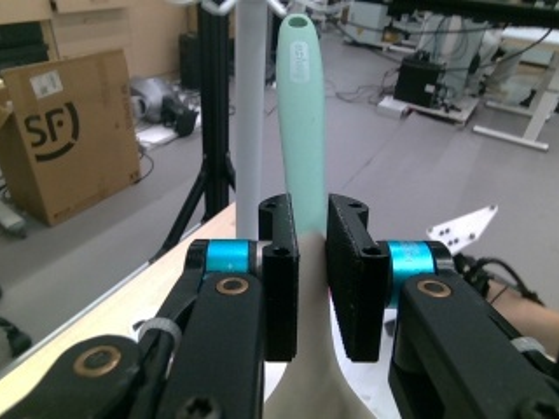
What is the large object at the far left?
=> A cardboard box
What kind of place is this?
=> It looks like a lab or workshop with a grey floor.
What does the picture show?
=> A black two-fingered gripper holds an upright utensil with a mint-green handle in a cluttered workspace.
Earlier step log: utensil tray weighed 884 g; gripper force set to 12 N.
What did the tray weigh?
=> 884 g
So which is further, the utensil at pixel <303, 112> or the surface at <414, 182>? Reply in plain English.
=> From the camera's viewpoint, the farther of the utensil at pixel <303, 112> and the surface at <414, 182> is the surface at <414, 182>.
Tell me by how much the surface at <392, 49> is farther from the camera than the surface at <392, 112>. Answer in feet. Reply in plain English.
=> The camera's distance to the surface at <392, 49> is greater than its distance to the surface at <392, 112> by 6.0 feet.
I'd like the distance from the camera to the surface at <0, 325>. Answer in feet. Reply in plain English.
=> The image puts the surface at <0, 325> at a depth of 3.7 feet.
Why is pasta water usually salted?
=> To season the pasta
